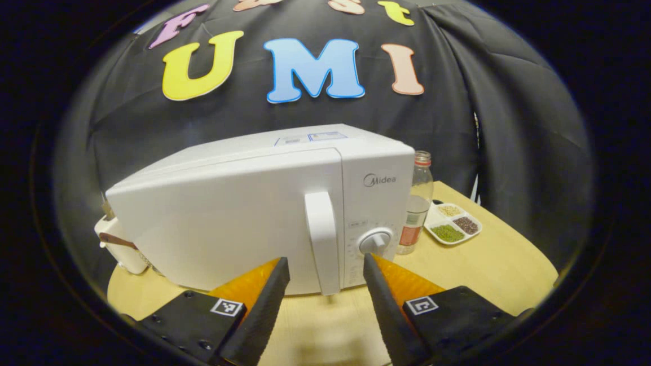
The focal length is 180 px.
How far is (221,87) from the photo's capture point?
500 millimetres

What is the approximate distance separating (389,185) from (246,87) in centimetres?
65.4

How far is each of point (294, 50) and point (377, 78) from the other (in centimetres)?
36.9

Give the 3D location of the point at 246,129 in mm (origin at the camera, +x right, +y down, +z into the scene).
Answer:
(-293, -225, 594)

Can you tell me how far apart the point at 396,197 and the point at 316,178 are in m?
0.08

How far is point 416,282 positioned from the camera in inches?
3.39

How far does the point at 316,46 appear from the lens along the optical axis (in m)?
0.52

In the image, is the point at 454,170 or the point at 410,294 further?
the point at 454,170

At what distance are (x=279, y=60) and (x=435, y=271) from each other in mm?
843

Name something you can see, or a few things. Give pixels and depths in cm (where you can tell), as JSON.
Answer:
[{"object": "tall white door handle", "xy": [322, 240]}, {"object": "white box-shaped microwave oven", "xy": [256, 212], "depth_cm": 14.9}, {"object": "brown strap", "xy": [113, 239]}, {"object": "red cap", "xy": [423, 163], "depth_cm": 24.9}, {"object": "round white knob", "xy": [374, 242], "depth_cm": 17.6}]

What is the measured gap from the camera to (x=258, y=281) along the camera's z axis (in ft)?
0.32

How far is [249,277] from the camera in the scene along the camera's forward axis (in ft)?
0.33

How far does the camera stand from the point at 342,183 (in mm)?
147

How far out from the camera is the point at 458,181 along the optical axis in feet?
2.56

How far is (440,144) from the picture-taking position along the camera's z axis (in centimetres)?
73.5

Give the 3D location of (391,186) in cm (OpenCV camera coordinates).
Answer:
(6.1, 0.4, 15.9)

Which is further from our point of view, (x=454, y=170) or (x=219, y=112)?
(x=454, y=170)

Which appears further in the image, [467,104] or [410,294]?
[467,104]
